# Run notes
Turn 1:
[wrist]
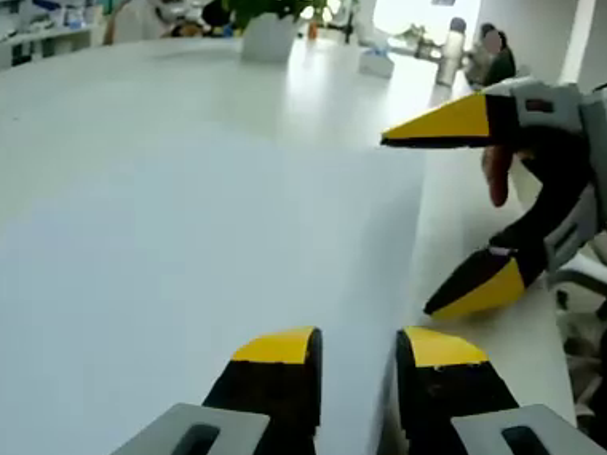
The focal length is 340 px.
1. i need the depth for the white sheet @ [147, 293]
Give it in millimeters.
About 140 millimetres.
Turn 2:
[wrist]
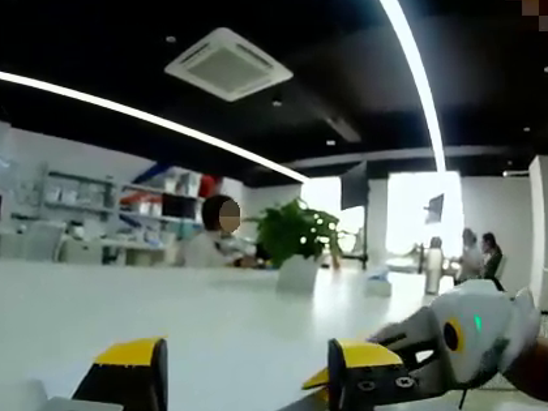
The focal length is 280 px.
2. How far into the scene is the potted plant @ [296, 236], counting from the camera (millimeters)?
About 934 millimetres.
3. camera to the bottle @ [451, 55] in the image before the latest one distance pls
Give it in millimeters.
About 851 millimetres.
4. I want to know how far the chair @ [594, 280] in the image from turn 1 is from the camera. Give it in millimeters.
About 344 millimetres.
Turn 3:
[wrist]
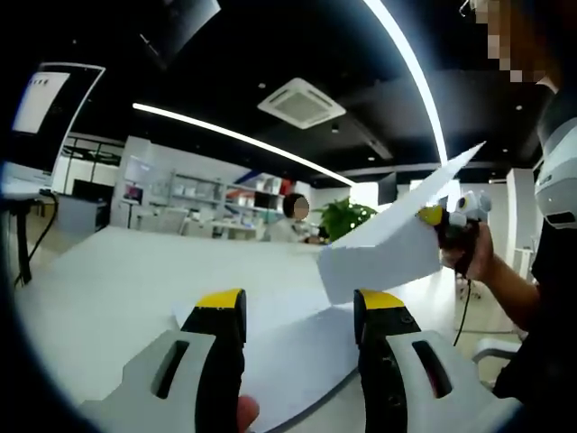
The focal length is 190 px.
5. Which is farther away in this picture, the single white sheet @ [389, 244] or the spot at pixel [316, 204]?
The spot at pixel [316, 204].
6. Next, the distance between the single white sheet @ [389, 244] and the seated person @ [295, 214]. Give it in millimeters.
About 1580 millimetres.
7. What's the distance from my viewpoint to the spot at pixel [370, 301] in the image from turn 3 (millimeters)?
About 86 millimetres.
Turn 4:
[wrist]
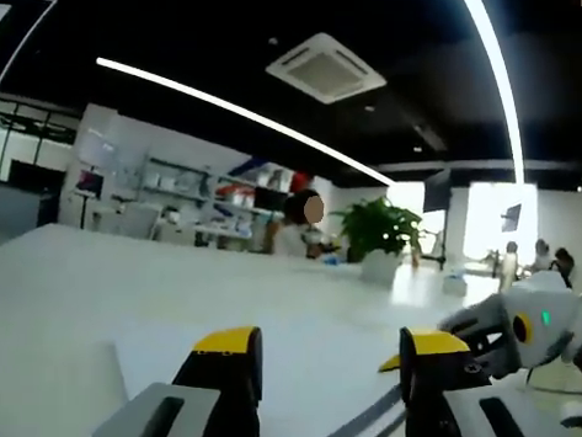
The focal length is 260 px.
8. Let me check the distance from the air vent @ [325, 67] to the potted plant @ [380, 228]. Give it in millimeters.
About 2037 millimetres.
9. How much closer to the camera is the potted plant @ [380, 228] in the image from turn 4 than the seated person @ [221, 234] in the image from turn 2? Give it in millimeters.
916 millimetres.
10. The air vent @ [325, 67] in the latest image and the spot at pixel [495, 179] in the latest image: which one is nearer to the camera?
The air vent @ [325, 67] in the latest image.
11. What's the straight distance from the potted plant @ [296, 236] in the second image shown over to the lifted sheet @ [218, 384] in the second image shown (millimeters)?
About 718 millimetres.
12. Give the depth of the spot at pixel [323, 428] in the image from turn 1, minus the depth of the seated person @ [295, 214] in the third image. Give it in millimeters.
-1731 millimetres.
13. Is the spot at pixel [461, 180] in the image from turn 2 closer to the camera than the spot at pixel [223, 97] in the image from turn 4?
No.
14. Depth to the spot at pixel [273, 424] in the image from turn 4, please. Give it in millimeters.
About 133 millimetres.
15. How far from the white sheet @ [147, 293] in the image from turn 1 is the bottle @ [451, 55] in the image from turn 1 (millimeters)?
About 1030 millimetres.
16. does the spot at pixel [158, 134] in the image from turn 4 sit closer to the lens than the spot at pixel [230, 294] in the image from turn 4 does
No.
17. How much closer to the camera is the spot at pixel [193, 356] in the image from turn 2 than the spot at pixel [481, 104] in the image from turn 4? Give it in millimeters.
2123 millimetres.
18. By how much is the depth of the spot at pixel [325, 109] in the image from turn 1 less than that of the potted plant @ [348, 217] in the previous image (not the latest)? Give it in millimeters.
443 millimetres.
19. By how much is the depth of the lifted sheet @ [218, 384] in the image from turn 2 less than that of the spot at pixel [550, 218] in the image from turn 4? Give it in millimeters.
3116 millimetres.
